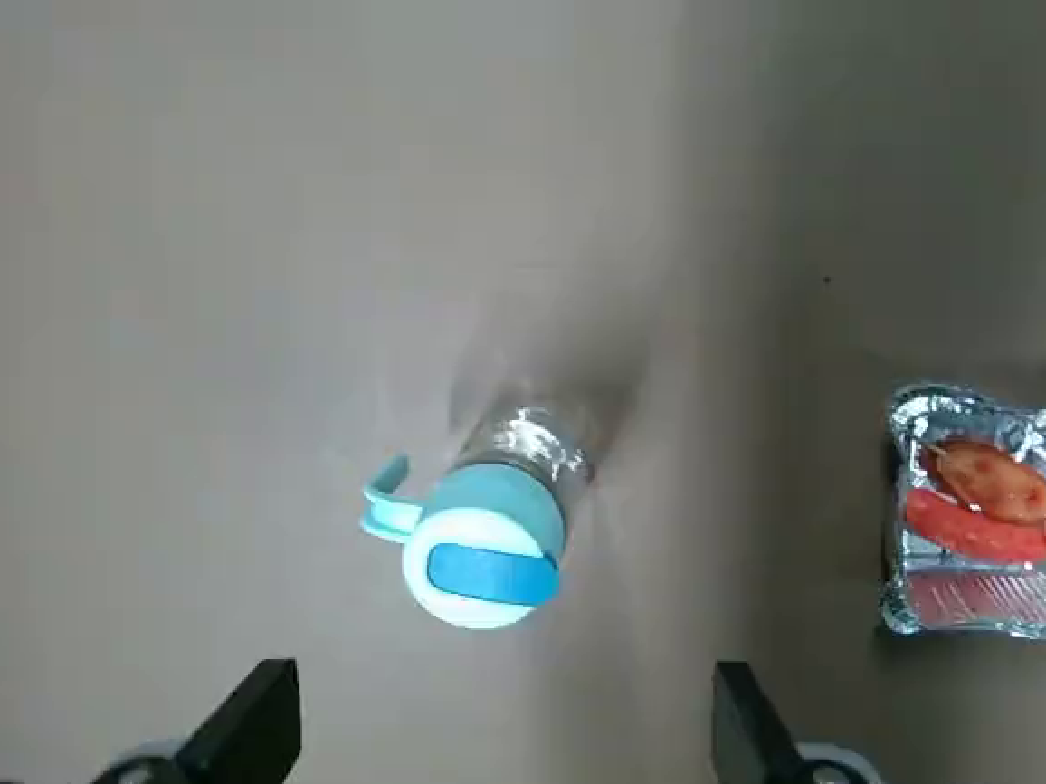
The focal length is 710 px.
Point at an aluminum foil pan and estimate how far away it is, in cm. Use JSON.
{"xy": [1007, 536], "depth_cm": 45.7}
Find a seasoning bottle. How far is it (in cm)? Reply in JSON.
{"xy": [493, 536], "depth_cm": 28.3}
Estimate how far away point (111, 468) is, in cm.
50.1
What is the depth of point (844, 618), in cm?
48.2
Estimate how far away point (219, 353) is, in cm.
47.7
